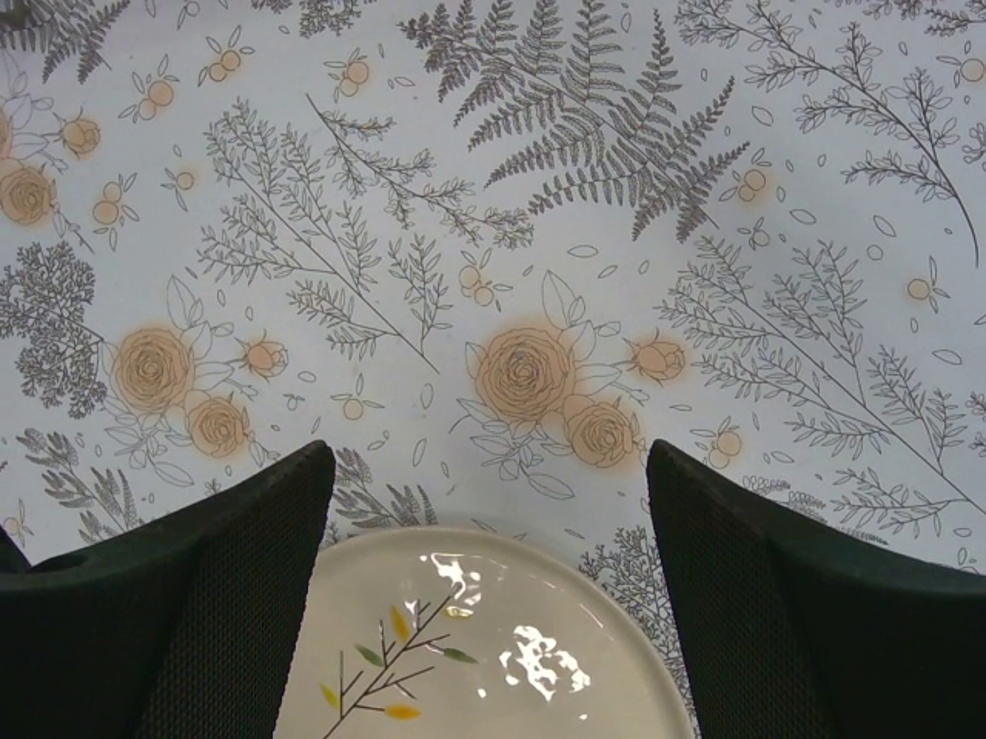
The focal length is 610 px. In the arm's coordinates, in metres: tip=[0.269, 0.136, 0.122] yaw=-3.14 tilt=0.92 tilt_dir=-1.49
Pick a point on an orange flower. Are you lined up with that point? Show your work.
Orange flower: at (526, 377)
Where the gripper would land if it went straight down: (518, 431)
Error right in the picture ≈ 0.003 m
Error up in the picture ≈ 0.023 m
Picture right, in the arm's axes = (cos(yaw), sin(yaw)) = (cos(-3.14), sin(-3.14)) = (-1.000, -0.002)
Picture up, in the arm's axes = (-sin(yaw), cos(yaw)) = (0.002, -1.000)
Move = error right * picture right + error up * picture up = 0.003 * (-1.000, -0.002) + 0.023 * (0.002, -1.000) = (-0.003, -0.023) m
New position = tip + move = (0.269, 0.136) + (-0.003, -0.023) = (0.266, 0.113) m
Length of the move = sqrt((-0.003)^2 + (-0.023)^2) = 0.023 m
Lined up (within 0.02 m)? 0.023 >= 0.02, so no
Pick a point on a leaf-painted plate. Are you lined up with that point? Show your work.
Leaf-painted plate: at (442, 631)
Where the gripper would land if it went straight down: (518, 431)
Error right in the picture ≈ -0.032 m
Error up in the picture ≈ -0.086 m
Picture right, in the arm's axes = (cos(yaw), sin(yaw)) = (cos(-3.14), sin(-3.14)) = (-1.000, -0.002)
Picture up, in the arm's axes = (-sin(yaw), cos(yaw)) = (0.002, -1.000)
Move = error right * picture right + error up * picture up = -0.032 * (-1.000, -0.002) + (-0.086) * (0.002, -1.000) = (0.032, 0.086) m
New position = tip + move = (0.269, 0.136) + (0.032, 0.086) = (0.301, 0.222) m
Length of the move = sqrt(0.032^2 + 0.086^2) = 0.092 m
Lined up (within 0.02 m)? 0.092 >= 0.02, so no
